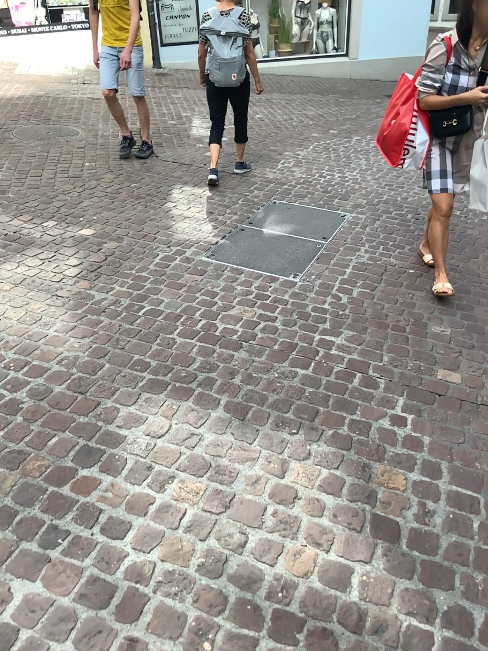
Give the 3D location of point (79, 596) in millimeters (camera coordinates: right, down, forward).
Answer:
(-446, 733, 1514)

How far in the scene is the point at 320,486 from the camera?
6.19 ft

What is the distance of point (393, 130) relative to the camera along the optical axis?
3055 mm

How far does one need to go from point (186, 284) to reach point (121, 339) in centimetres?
65

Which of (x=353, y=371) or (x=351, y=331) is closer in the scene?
(x=353, y=371)

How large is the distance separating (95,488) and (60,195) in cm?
298

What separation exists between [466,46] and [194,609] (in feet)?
9.16

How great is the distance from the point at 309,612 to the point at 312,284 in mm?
1985

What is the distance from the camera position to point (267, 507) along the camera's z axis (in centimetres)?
180

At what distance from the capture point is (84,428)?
207cm

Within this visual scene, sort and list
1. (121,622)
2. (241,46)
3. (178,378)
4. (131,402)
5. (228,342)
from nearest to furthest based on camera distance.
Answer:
(121,622), (131,402), (178,378), (228,342), (241,46)

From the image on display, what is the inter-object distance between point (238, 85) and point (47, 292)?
2.49 m

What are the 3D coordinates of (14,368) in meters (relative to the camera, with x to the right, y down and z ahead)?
(-0.98, 0.18, 2.36)

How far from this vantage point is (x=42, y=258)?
3.29 meters

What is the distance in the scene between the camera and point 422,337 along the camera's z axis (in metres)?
2.75

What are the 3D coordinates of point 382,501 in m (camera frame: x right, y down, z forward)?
(0.46, 0.58, 1.84)

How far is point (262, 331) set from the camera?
2726 mm

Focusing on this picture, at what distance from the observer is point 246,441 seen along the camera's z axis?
206 cm

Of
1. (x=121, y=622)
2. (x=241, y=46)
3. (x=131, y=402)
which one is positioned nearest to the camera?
(x=121, y=622)

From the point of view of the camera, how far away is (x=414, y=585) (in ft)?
5.22

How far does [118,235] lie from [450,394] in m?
2.31

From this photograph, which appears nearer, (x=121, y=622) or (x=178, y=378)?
(x=121, y=622)

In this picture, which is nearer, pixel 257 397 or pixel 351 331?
pixel 257 397
